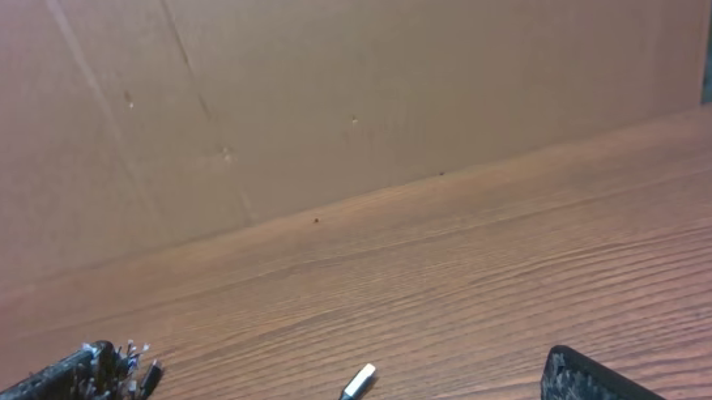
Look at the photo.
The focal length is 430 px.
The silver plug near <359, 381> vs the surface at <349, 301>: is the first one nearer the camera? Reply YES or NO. YES.
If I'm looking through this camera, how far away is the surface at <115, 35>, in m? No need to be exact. 0.54 m.
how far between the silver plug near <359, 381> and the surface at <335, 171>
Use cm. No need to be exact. 36 cm.
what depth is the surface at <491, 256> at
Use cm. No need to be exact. 42 cm.
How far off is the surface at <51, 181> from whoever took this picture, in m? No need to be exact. 0.61 m.
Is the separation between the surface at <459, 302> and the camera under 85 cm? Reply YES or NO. YES.
